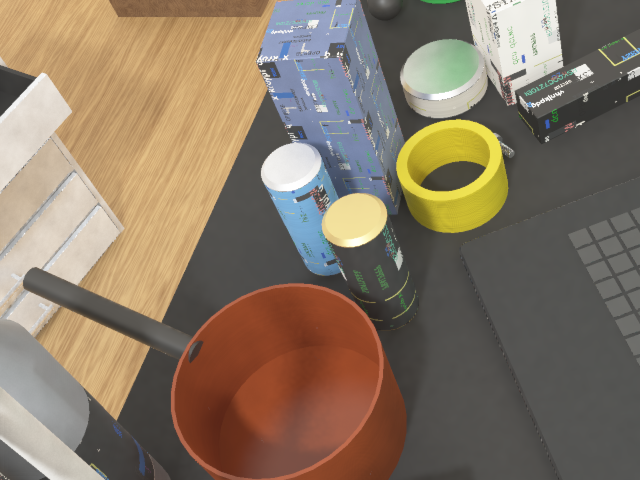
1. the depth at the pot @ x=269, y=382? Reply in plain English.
The distance from the camera to the pot @ x=269, y=382 is 84.6 cm.
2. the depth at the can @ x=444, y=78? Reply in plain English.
The distance from the camera to the can @ x=444, y=78 is 96.2 cm.
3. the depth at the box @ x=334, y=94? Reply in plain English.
The distance from the camera to the box @ x=334, y=94 is 80.2 cm.
